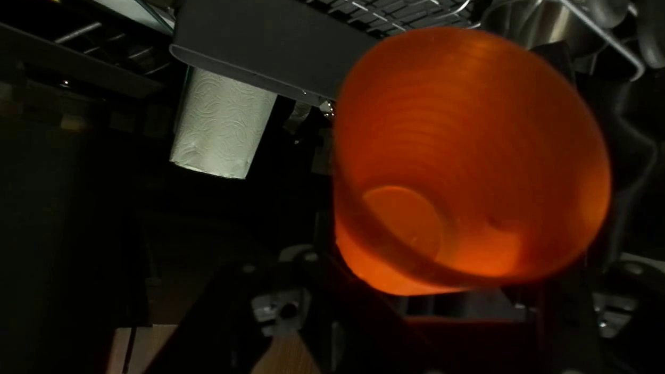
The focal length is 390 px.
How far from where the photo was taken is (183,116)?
58.4cm

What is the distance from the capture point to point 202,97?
57.0 cm

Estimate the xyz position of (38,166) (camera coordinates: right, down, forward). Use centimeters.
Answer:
(-83.9, -5.8, 112.3)

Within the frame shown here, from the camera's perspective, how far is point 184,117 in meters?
0.580

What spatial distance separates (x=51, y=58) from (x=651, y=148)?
1.438ft

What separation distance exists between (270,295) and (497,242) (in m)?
0.088

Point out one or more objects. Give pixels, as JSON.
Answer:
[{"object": "orange cup", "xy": [470, 128]}]

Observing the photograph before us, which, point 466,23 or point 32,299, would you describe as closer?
point 466,23

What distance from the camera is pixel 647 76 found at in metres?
0.311

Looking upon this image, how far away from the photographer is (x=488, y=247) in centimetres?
15.5

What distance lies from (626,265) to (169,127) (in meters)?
1.344

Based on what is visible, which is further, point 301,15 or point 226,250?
point 226,250

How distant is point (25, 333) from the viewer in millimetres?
1131

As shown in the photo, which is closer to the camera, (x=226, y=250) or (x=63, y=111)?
(x=226, y=250)

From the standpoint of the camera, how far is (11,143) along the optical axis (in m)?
1.091

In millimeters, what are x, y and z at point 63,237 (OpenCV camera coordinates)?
(-792, 148, 1158)

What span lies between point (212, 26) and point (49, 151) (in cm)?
101.4

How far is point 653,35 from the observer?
21.1 centimetres
